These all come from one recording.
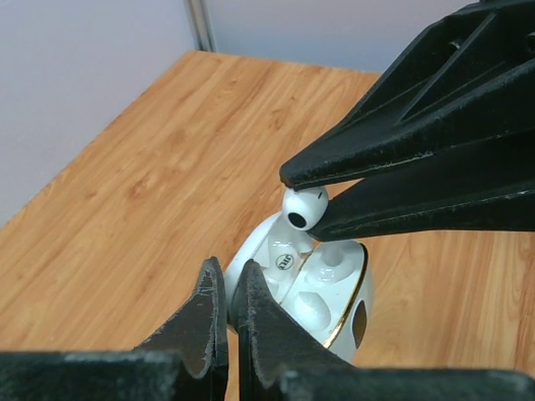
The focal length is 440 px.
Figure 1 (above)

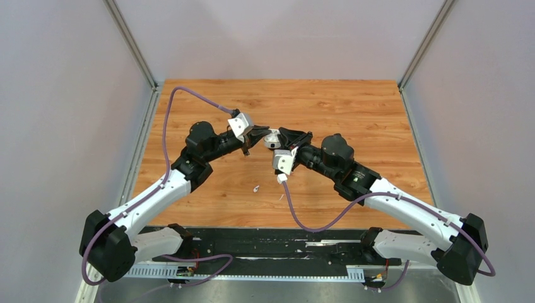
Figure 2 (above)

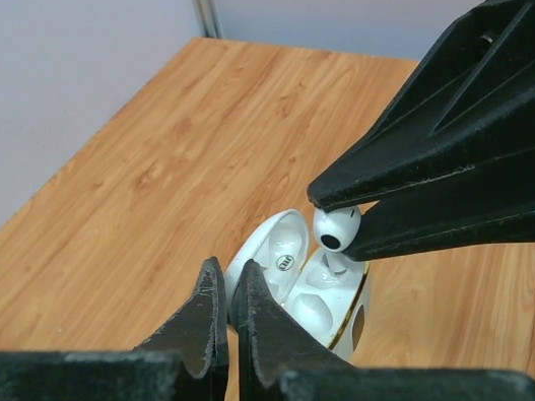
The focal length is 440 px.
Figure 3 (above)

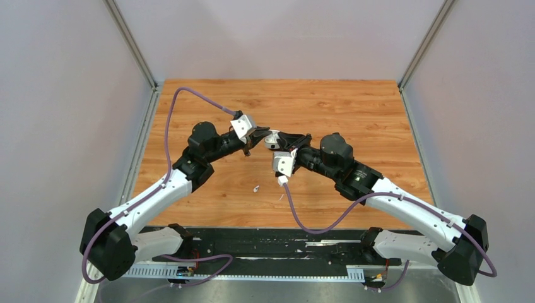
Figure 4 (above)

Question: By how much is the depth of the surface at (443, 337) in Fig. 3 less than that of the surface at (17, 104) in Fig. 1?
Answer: 17.4 cm

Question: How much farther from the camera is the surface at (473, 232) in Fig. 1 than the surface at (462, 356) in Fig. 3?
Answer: 10.6 cm

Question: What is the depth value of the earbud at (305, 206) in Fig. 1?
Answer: 14.4 cm

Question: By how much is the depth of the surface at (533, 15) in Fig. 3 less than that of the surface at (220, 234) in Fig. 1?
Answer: 41.6 cm

